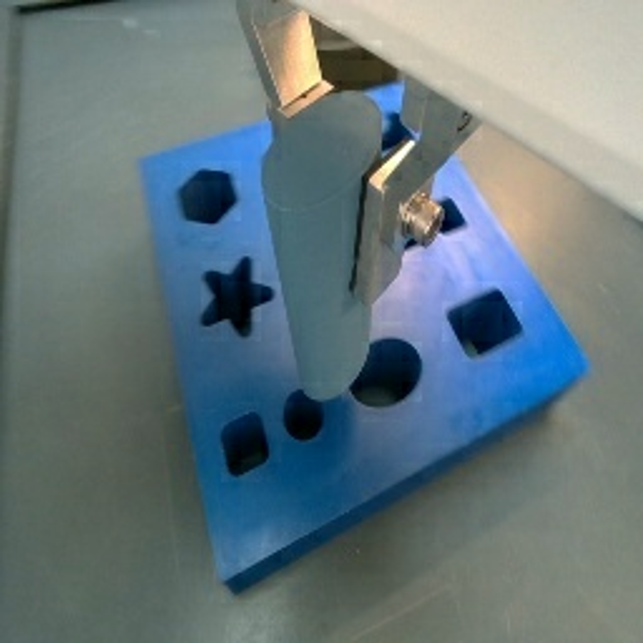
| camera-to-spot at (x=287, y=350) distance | 23 cm |
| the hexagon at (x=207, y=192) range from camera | 30 cm |
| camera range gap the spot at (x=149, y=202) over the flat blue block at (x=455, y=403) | 5 cm |
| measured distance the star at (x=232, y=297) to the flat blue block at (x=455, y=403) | 15 cm |
